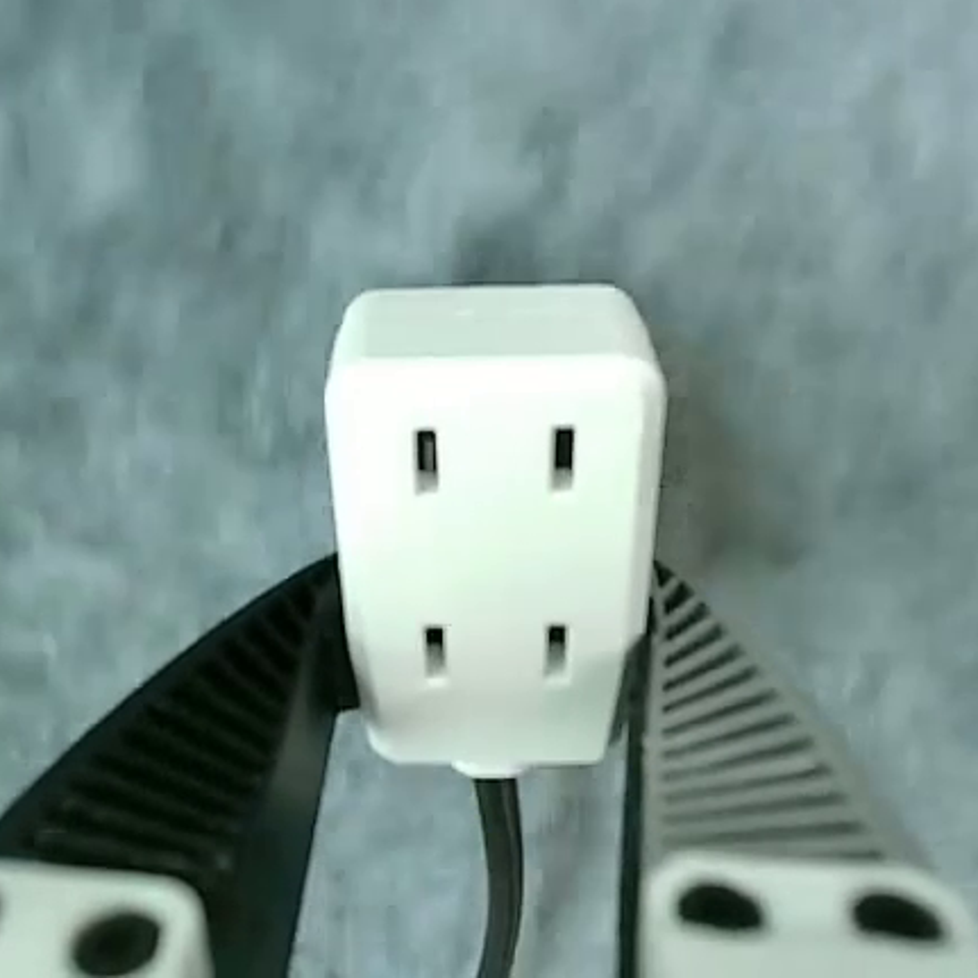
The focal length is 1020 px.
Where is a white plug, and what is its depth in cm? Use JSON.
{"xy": [495, 411], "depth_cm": 9.4}
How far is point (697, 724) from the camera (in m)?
0.095
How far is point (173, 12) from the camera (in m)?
0.099
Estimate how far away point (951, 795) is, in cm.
13.8
